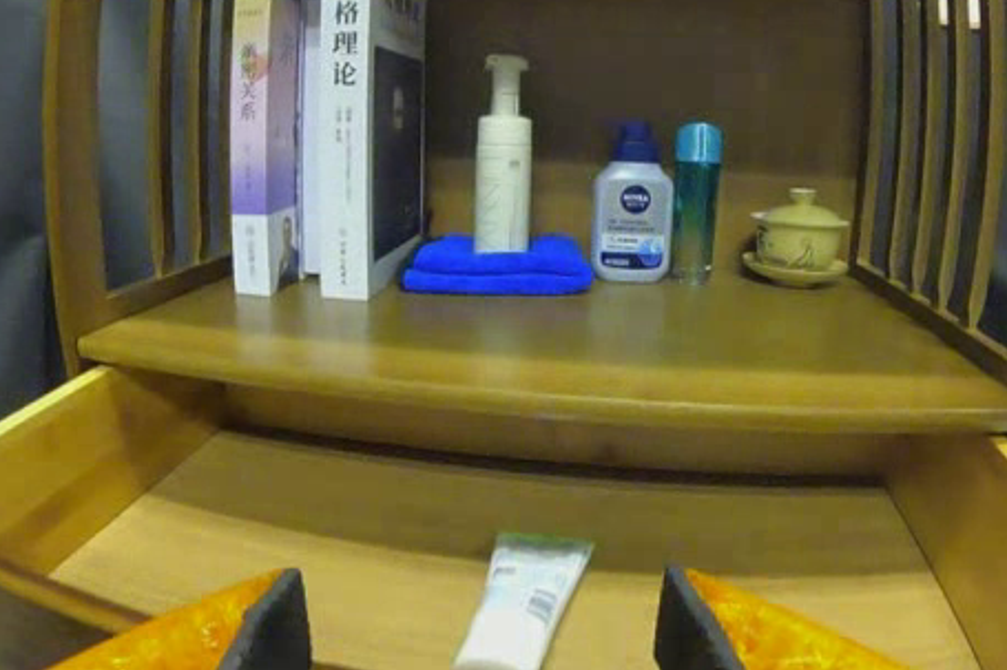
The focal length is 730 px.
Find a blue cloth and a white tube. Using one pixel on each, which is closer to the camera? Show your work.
Blue cloth: pixel (450, 270), depth ≈ 50.9 cm
White tube: pixel (538, 562), depth ≈ 34.1 cm
Comparison: 34.1 < 50.9
Closer: white tube
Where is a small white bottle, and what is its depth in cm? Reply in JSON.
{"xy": [627, 186], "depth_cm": 53.2}
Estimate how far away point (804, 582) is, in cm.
33.1
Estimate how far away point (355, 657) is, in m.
0.279
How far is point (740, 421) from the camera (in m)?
0.315
